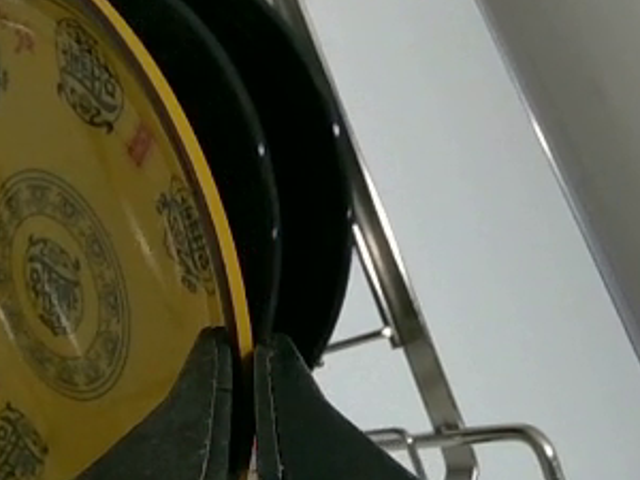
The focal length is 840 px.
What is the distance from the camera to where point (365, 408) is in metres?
0.39

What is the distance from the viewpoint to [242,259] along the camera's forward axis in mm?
198

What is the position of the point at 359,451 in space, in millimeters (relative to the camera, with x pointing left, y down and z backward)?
(-4, 23, -93)

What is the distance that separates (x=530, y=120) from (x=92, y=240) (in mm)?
383

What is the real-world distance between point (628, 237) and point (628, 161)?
52 mm

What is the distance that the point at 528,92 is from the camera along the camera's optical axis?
0.51m

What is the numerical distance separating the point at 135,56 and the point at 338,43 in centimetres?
30.8

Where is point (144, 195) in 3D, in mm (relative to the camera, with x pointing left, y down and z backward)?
(35, -9, -162)

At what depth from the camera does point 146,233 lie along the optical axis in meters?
0.16

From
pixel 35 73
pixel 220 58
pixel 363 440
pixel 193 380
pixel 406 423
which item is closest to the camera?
pixel 363 440

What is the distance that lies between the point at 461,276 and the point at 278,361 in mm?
329

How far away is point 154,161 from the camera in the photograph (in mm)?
158

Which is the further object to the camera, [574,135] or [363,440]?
[574,135]

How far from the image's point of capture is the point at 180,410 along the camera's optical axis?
0.344 ft

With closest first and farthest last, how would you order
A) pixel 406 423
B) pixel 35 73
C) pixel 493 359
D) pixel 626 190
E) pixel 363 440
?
pixel 363 440
pixel 35 73
pixel 406 423
pixel 493 359
pixel 626 190

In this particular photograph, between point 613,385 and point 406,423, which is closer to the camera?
point 406,423

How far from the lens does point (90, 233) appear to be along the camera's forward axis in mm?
174

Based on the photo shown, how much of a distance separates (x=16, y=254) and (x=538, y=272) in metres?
0.35

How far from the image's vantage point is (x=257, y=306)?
196 millimetres

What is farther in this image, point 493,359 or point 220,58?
point 493,359

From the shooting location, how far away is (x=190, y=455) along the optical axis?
0.09 meters

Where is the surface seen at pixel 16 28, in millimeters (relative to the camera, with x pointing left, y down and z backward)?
(66, -46, -177)
